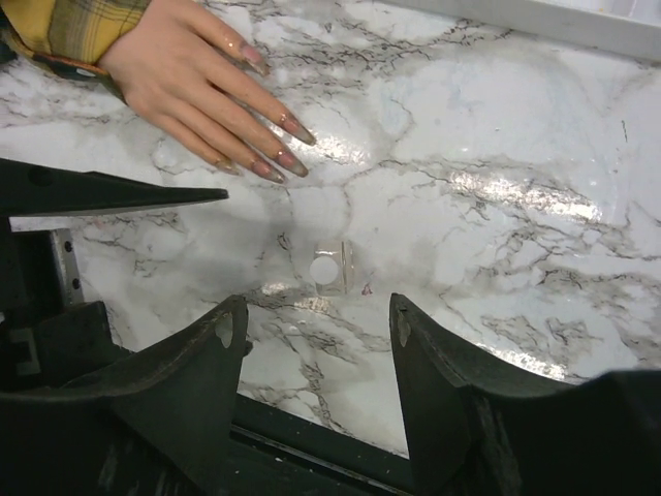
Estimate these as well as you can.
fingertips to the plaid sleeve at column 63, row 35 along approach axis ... 20 cm
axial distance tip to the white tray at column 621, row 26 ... 15 cm
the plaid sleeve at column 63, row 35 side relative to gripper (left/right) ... Left
